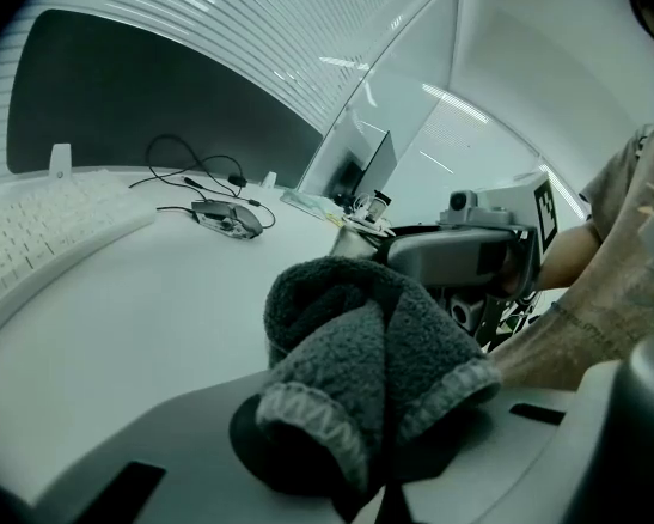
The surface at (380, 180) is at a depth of 45 inches.
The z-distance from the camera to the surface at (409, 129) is 52 inches.
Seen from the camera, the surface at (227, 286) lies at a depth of 7 inches.
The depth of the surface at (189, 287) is 6 inches.
